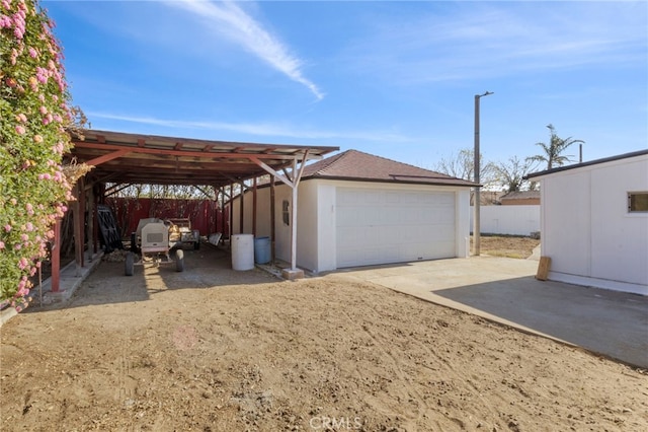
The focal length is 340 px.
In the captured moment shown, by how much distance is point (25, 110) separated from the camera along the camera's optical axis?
8.32ft

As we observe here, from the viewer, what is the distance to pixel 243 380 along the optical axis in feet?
10.4

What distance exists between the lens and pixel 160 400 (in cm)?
280

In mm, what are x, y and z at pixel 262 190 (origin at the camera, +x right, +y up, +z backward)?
(-2371, 999, -13164)

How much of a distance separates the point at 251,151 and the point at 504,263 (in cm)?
826

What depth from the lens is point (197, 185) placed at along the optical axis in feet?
54.4

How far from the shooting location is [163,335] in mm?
4355

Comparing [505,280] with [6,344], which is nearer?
[6,344]

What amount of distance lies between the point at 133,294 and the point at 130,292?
22cm

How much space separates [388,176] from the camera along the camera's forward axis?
399 inches

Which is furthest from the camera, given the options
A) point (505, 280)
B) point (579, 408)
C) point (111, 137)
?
point (505, 280)

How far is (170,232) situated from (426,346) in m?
10.5

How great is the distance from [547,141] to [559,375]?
30.7m

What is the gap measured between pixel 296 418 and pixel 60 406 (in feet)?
6.16

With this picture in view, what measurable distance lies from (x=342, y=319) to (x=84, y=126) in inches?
184

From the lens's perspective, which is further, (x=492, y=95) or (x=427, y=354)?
(x=492, y=95)

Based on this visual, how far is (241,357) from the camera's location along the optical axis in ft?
12.1

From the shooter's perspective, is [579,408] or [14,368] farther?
[14,368]

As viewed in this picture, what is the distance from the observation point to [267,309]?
18.2 ft

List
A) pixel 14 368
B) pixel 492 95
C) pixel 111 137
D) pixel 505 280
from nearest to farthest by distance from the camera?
pixel 14 368
pixel 111 137
pixel 505 280
pixel 492 95

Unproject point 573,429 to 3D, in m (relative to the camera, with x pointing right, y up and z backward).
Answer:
(1.79, -1.53, -2.44)

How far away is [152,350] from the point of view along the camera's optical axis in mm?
3852

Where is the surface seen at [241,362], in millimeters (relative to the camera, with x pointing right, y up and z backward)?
(-866, -1536, -3570)
